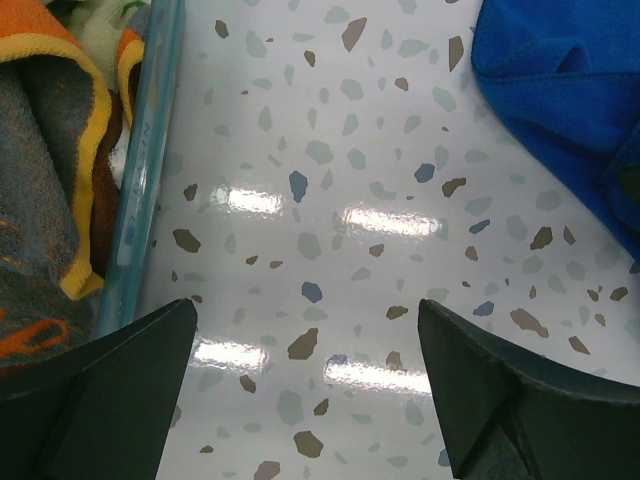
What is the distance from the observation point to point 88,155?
175mm

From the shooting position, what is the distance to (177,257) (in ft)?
0.869

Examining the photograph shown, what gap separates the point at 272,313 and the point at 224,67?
0.175 meters

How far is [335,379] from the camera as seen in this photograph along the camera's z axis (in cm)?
26.5

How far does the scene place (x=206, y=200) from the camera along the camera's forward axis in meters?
0.267

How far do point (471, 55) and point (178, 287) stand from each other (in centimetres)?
26.1

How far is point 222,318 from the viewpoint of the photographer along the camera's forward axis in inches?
10.39

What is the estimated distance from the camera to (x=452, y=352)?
0.110 m

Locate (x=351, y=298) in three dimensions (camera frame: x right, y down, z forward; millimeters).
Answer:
(17, 38, 268)

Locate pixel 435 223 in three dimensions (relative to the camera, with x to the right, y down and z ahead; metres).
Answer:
(0.076, -0.014, 0.272)

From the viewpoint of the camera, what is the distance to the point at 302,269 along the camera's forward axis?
267 millimetres

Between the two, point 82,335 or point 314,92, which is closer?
point 82,335

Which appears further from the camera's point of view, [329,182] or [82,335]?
[329,182]

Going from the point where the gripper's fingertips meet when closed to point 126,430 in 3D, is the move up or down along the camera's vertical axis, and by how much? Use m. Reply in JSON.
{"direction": "down", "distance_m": 0.022}

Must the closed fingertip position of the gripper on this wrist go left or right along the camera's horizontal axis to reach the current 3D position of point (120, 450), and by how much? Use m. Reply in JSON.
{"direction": "left", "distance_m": 0.042}

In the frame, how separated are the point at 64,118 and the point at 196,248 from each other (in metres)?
0.114

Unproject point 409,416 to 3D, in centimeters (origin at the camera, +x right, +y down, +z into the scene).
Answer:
(5.7, 11.9, 26.5)

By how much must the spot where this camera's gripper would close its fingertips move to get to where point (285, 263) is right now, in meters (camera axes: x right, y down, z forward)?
(-0.020, -0.011, 0.119)

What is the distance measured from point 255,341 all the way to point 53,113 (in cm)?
17.1

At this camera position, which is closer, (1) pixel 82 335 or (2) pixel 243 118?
(1) pixel 82 335

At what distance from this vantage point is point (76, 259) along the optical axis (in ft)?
0.529

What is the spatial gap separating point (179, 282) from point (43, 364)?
0.182 m

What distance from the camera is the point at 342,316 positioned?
10.51 inches

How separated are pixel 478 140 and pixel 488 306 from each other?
0.117 m

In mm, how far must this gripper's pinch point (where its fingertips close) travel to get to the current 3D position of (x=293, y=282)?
119
